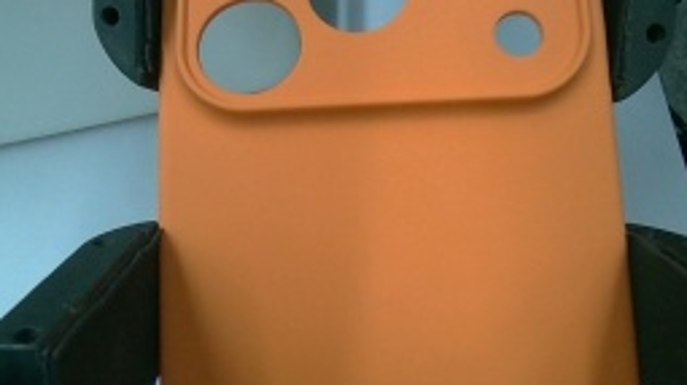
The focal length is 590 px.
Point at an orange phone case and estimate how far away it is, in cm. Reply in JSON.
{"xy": [402, 378], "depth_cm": 8.4}
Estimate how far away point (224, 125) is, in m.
0.10
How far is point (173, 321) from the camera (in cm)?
8.9
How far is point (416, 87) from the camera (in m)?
0.09
